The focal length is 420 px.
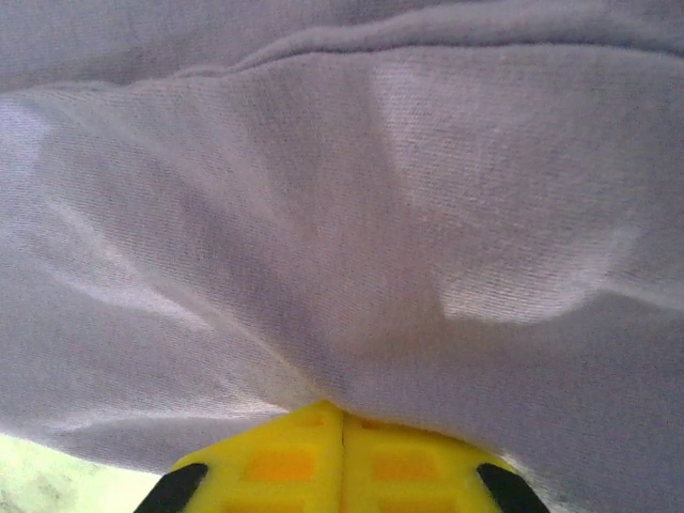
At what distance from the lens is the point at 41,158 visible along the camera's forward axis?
0.309 ft

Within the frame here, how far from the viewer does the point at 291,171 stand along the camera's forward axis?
0.077 metres

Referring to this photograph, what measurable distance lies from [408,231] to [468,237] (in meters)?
0.010

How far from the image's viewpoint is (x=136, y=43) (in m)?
0.082

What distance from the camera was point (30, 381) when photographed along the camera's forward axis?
11.0 centimetres

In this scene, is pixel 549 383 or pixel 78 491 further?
pixel 78 491

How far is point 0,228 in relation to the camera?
10.3 centimetres

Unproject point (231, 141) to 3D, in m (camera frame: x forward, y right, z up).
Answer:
(0.078, -0.021, 0.022)

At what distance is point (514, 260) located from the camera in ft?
0.224

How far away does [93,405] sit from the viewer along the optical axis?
0.350 feet

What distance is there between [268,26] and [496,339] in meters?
0.069

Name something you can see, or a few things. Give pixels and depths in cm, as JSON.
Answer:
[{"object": "cloth", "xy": [354, 215], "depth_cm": 7.7}]

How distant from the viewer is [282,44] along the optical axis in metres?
0.073

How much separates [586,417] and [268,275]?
2.54 inches

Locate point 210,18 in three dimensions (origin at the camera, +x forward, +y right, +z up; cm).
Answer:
(7.6, -2.4, 4.4)

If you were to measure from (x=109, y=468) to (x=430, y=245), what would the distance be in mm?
125

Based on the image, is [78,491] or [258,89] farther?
[78,491]

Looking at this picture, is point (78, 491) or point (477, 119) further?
point (78, 491)
